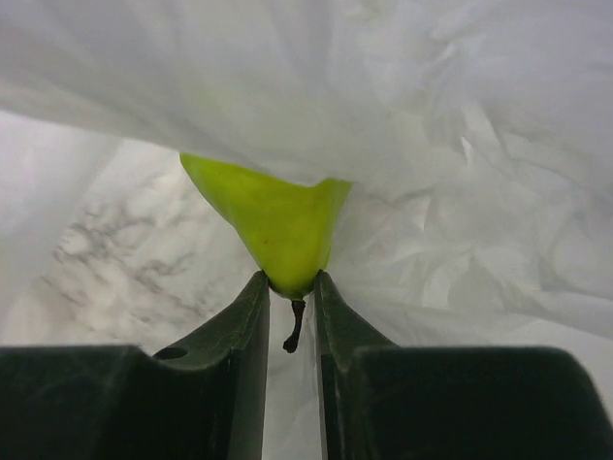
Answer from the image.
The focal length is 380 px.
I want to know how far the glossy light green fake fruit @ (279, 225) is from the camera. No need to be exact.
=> ~0.15 metres
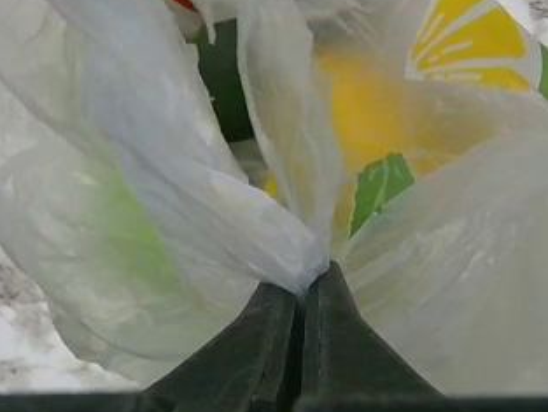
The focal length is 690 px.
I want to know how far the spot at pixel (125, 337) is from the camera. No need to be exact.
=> ~0.20 metres
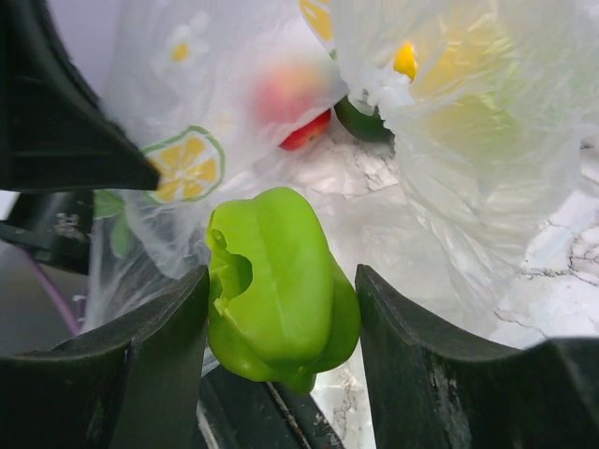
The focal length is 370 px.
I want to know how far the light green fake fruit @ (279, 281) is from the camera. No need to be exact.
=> ~0.12 metres
